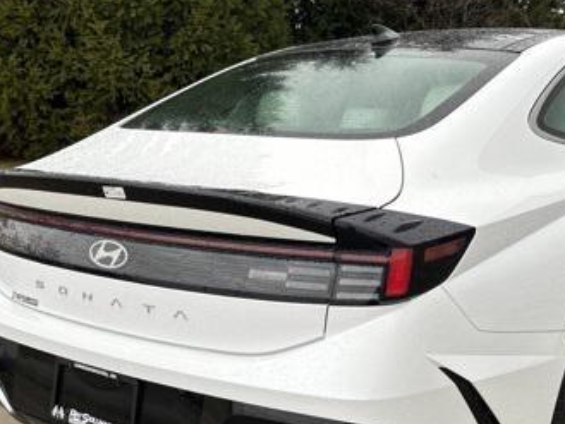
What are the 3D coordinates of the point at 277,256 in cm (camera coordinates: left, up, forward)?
(1, -10, 193)

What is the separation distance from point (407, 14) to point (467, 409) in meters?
11.5

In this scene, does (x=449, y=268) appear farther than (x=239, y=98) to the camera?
No

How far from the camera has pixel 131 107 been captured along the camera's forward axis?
28.4 feet

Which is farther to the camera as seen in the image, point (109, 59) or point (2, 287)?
point (109, 59)

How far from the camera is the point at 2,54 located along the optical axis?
28.2 feet

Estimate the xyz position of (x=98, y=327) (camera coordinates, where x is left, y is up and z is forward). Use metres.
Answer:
(0.47, -0.30, 2.22)

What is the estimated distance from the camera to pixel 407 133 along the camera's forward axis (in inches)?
88.5

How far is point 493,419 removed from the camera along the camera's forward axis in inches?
79.3

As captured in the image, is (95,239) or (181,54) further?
(181,54)

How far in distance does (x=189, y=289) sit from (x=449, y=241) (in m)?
0.63

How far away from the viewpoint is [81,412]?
224 centimetres

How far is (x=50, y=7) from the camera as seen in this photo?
8.27 metres

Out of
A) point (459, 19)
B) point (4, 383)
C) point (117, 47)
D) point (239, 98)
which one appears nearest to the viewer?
point (4, 383)

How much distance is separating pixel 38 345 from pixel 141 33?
21.2 ft

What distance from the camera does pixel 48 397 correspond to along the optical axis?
232 centimetres

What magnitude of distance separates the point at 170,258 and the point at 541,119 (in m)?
1.23

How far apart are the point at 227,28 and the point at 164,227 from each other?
663 cm

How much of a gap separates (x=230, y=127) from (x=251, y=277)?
82cm

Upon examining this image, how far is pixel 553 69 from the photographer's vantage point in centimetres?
266

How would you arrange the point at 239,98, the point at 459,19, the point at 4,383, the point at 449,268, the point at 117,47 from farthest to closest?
the point at 459,19, the point at 117,47, the point at 239,98, the point at 4,383, the point at 449,268

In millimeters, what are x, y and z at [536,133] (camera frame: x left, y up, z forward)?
(-769, 240, 2454)

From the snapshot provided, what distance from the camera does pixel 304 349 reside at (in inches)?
74.5
